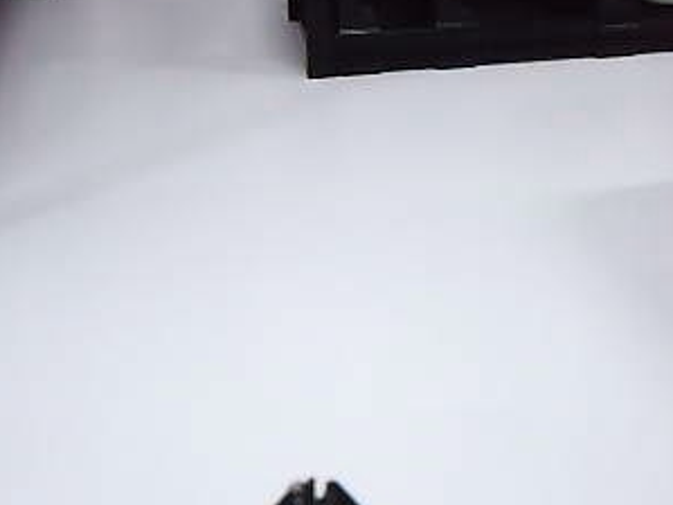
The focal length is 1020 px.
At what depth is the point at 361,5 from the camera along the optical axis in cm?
61.0

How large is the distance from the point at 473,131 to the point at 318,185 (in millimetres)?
94

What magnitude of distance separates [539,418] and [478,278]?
0.273ft

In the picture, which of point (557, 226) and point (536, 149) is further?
point (536, 149)

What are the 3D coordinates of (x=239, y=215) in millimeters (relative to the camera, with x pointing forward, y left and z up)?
(428, 41, 16)

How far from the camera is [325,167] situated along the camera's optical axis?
467 millimetres

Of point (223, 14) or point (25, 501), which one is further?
point (223, 14)

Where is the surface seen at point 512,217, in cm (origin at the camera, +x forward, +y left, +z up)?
(42.2, -7.2, 1.4)

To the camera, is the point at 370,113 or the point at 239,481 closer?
the point at 239,481

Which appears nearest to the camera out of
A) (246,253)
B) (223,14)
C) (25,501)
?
(25,501)

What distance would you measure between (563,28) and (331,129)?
0.16 metres

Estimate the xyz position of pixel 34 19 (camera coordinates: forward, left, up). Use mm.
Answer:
(669, 195, 150)

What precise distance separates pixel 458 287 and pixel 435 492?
0.11 metres

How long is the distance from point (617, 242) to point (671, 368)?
84 mm

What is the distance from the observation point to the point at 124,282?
1.251 feet

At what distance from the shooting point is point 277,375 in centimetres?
33.1

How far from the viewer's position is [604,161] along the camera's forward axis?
0.47 m

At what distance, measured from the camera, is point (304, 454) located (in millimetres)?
297

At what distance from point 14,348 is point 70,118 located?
0.21 meters

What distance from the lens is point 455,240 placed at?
40.6 centimetres

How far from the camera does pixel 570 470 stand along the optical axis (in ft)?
0.95

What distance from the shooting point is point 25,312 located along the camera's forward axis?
365 millimetres

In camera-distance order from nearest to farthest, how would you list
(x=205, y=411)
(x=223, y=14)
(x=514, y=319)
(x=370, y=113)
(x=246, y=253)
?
(x=205, y=411) < (x=514, y=319) < (x=246, y=253) < (x=370, y=113) < (x=223, y=14)
